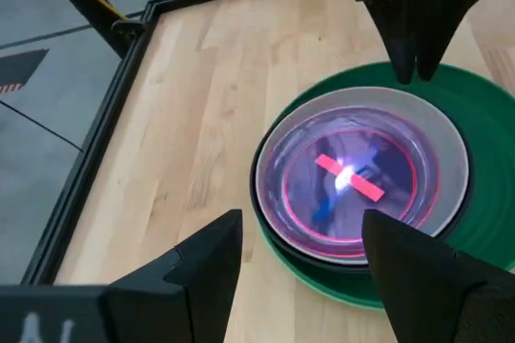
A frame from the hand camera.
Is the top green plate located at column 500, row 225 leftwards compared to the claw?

No

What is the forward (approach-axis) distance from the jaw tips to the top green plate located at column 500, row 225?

12 cm

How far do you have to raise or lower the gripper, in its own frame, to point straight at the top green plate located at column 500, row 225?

Down 6 cm

